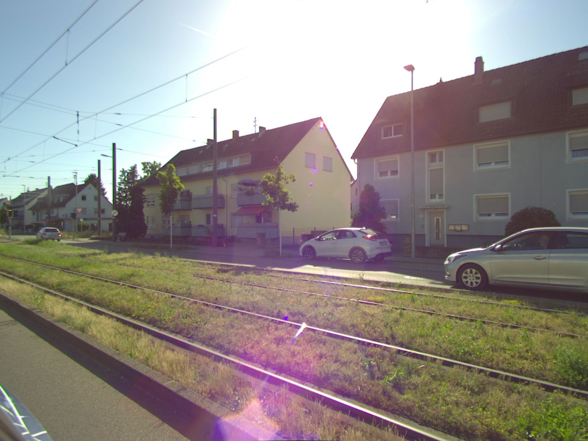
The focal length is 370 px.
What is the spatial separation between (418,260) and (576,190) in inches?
339

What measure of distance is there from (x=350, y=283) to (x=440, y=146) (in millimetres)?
15481

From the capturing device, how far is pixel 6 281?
10.8 m

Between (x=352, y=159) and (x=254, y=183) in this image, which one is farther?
(x=254, y=183)

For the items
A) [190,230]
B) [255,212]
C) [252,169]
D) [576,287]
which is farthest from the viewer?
[190,230]

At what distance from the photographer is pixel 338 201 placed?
3795 centimetres

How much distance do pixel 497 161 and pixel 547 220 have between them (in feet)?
18.7

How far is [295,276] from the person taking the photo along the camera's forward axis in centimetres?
1205

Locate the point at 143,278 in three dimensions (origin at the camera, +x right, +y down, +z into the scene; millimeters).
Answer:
(-4405, 1639, 10846)

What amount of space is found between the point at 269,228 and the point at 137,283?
21242 millimetres

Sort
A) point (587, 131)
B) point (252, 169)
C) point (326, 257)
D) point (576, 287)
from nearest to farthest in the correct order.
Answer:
point (576, 287) → point (326, 257) → point (587, 131) → point (252, 169)

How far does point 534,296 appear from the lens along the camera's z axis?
8.16 m

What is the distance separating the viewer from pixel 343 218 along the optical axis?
38543 mm

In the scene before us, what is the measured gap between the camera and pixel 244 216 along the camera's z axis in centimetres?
3175

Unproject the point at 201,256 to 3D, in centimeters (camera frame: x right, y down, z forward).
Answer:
(-564, 214, 2243)

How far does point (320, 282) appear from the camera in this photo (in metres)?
10.1

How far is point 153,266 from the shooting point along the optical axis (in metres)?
13.9

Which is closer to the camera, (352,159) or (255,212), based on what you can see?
(352,159)

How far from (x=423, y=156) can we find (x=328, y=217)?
596 inches

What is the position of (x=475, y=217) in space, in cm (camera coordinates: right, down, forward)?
(1032, -16, 2067)

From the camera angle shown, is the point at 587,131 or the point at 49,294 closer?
the point at 49,294

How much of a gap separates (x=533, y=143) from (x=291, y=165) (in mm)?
18738

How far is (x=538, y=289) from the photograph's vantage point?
24.6ft
